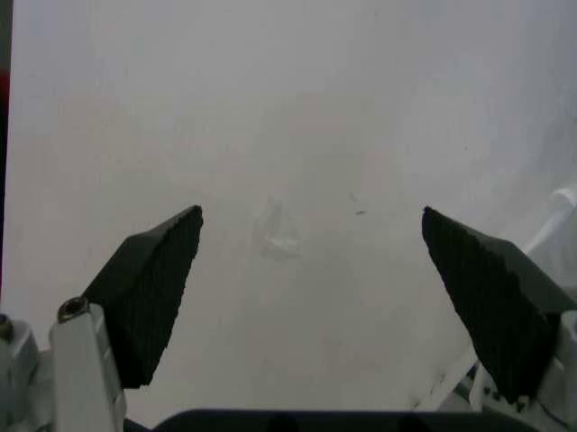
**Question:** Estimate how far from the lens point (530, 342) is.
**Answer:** The depth is 0.075 m.

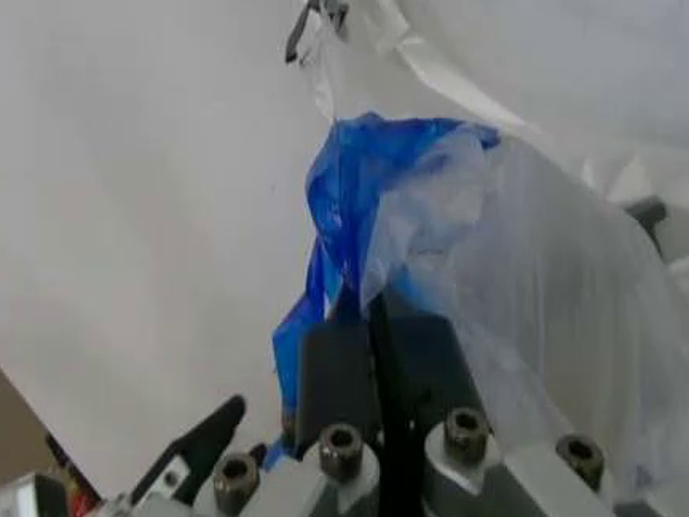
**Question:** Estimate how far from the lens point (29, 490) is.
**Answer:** The depth is 0.258 m.

